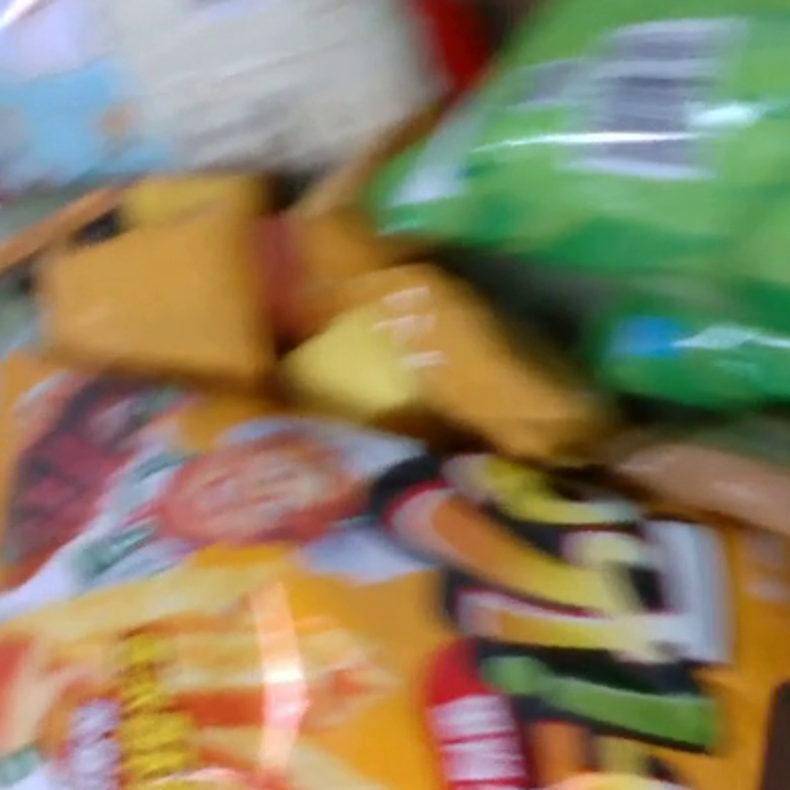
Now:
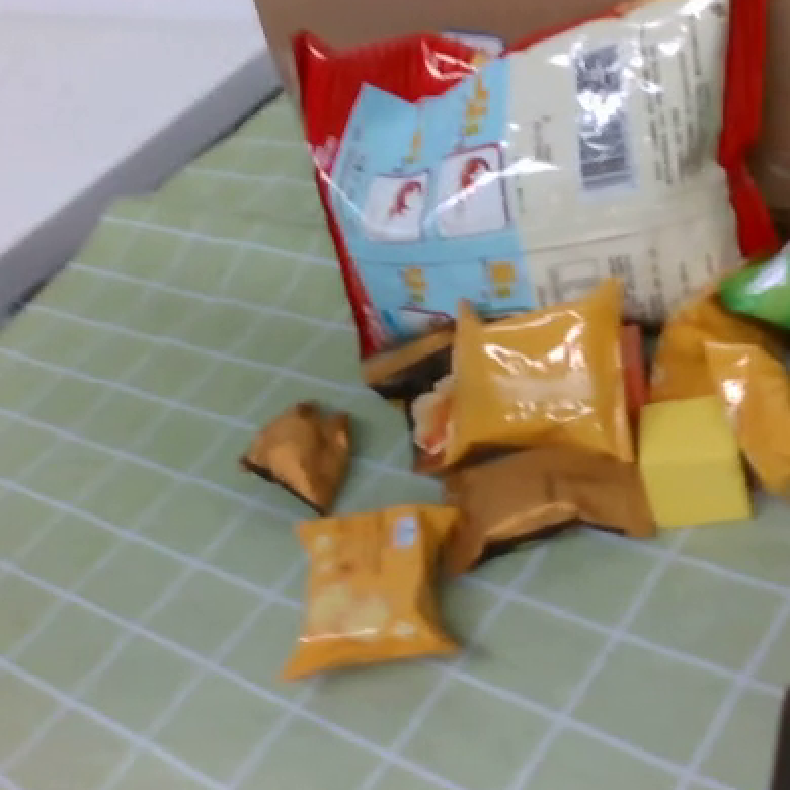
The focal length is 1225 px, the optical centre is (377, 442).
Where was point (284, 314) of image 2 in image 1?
out of view
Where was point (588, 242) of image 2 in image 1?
[222, 78]
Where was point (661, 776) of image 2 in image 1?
out of view
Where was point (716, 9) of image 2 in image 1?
out of view
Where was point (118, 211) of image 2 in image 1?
out of view
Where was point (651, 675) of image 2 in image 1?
hidden
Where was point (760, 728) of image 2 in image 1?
hidden
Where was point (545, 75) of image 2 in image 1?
out of view
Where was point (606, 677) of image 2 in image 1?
hidden
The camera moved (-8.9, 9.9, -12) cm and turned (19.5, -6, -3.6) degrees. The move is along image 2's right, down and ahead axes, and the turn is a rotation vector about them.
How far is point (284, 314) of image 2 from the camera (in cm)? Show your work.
Same point in image 1: out of view, so can't triangulate
Estimated depth ≈ 63.7 cm
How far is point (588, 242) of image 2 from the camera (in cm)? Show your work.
Same point in image 1: (222, 78)
Lens distortion: small
Corrected for the turn = (222, 78) rotated by (-19.5, 6, 3.6) degrees = (365, 502)
Shift in y = 502 − 242 = 260 px
Pixels from centre = 502 − 442 = 60 px
Depth = (focal length × move down − pixels from centre × move ahead) / shift = (1225 × 9.9 − 60 × (-12)) / 260 = (12127.5 − (-720)) / 260 = 12847.5 / 260 = 49.4 cm
